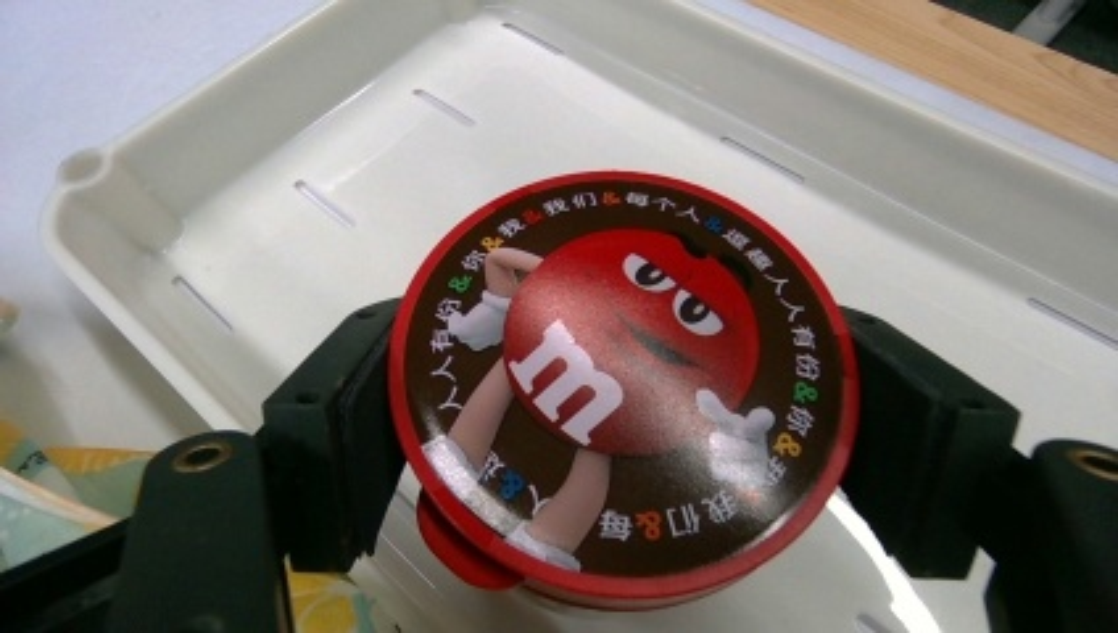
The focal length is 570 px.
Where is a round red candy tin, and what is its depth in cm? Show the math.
Location: (623, 375)
Endpoints: (391, 390), (855, 390)
Size in the image = 855 - 391 = 464 px
Actual size ≈ 6.7 cm
Distance from the camera = focal length * actual size / size in the image = 570 * 6.7 / 464 = 8.2 cm
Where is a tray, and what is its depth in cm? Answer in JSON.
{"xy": [254, 217], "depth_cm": 21.3}
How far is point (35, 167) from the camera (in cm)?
23.5
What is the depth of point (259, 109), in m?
0.213
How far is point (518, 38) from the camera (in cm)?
25.3
